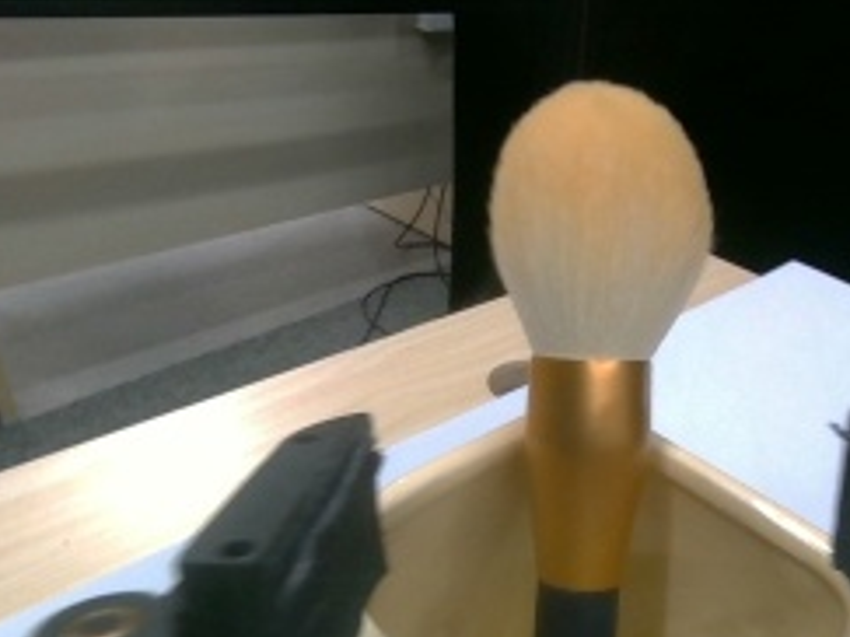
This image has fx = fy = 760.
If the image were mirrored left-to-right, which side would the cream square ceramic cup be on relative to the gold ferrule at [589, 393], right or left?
Left
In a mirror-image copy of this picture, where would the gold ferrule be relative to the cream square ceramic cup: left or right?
Right
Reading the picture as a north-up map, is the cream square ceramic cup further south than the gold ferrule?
Yes
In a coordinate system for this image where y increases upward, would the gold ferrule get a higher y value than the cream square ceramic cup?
Yes
